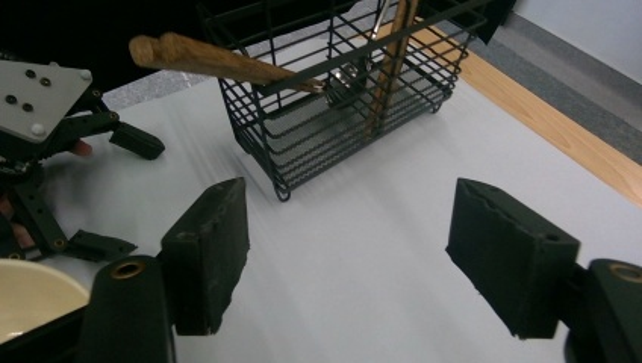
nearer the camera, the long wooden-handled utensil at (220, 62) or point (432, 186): long wooden-handled utensil at (220, 62)
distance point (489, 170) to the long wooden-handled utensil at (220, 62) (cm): 27.5
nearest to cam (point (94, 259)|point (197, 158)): point (94, 259)
